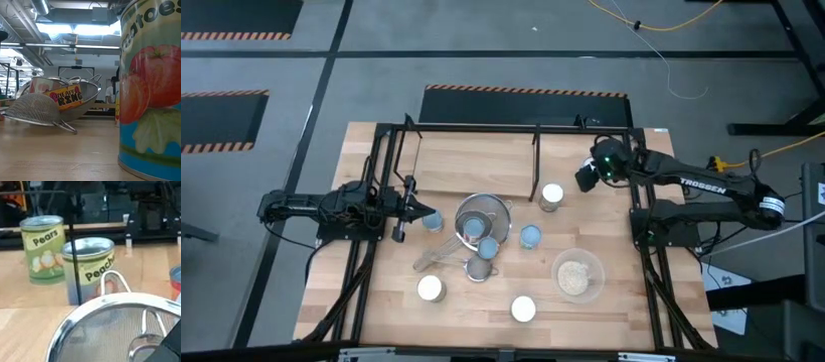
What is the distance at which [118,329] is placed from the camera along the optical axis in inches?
12.35

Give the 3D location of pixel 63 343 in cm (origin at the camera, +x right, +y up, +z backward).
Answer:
(-1.8, -5.2, -27.3)

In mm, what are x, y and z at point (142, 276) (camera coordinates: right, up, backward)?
(89, -8, -605)

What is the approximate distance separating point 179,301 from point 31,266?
31.3cm

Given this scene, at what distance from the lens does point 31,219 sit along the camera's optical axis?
619 mm

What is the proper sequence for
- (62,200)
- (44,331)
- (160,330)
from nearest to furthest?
(160,330) < (44,331) < (62,200)

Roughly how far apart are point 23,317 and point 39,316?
0.021 m

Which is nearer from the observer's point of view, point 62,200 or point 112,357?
point 112,357

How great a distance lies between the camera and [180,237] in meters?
0.736

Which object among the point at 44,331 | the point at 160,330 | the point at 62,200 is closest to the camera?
the point at 160,330

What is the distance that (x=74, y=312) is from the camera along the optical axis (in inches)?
11.70

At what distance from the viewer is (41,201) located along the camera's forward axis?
0.581m

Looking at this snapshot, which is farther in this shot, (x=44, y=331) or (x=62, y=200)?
(x=62, y=200)

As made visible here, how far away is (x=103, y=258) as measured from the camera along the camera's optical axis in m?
0.495

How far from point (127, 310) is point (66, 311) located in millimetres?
207

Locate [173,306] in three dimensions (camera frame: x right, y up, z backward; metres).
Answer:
(0.080, -0.034, -0.338)

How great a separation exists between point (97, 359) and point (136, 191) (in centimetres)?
47.2

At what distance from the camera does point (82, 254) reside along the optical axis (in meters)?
0.483

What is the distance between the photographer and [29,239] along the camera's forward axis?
609 millimetres

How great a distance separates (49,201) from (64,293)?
0.143 meters

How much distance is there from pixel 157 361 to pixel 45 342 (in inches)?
15.81

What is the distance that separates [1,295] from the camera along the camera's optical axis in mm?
602
